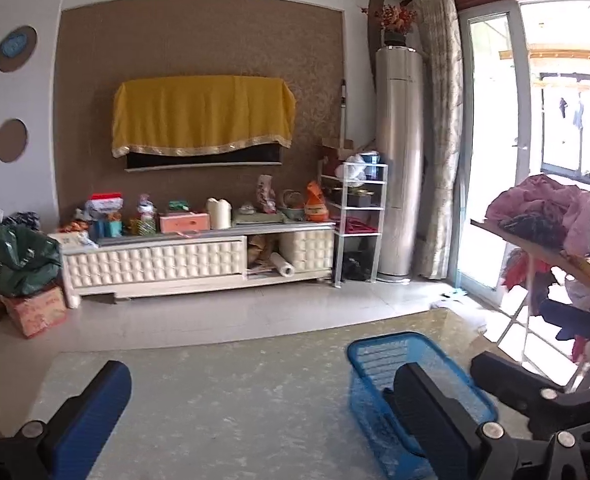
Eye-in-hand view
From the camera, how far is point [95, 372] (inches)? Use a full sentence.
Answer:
Point [95, 372] lies at roughly 20.4in from the camera.
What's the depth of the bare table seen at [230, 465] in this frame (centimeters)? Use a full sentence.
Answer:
The depth of the bare table seen at [230, 465] is 37.3cm.
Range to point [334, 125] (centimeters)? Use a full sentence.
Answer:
Relative to the camera, point [334, 125] sits at a depth of 212.5cm.
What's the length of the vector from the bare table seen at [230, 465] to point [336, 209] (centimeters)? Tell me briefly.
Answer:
Straight-line distance, the bare table seen at [230, 465] to point [336, 209]: 169.5cm.
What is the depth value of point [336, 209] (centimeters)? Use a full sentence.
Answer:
The estimated depth of point [336, 209] from the camera is 194.3cm.
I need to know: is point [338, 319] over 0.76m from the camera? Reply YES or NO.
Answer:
YES
